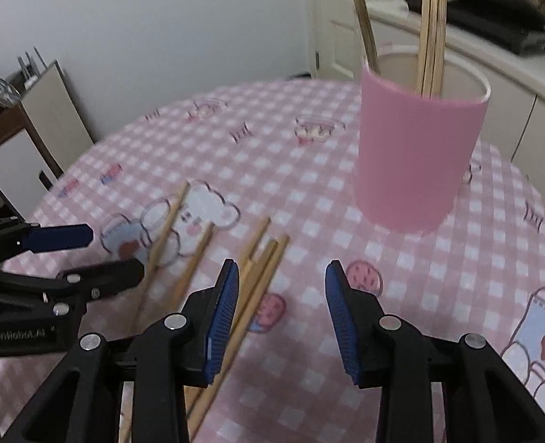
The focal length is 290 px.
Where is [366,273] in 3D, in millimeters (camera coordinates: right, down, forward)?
(60, 34, 179)

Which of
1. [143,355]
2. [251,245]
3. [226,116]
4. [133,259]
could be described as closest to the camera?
[143,355]

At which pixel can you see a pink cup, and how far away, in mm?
(416,153), 140 mm

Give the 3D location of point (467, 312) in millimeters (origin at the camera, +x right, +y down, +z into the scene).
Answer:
(122, 61, 148)

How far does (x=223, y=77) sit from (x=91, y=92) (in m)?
0.738

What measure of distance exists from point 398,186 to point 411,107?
2.22 inches

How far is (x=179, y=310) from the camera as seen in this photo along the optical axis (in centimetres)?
17.9

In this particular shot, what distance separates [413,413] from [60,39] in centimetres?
163.6

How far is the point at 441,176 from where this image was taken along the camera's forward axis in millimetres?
148

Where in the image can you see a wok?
[512,0]

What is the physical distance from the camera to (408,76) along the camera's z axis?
0.542 feet

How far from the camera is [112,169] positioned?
28.8 centimetres

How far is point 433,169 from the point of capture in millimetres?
144

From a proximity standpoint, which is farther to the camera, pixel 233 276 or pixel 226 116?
pixel 226 116

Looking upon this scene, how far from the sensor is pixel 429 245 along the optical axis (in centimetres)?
18.4

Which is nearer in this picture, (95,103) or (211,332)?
(211,332)

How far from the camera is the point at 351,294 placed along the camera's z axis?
9.7 cm

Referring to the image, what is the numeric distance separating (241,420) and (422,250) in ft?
0.516

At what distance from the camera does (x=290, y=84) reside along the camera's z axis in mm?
355
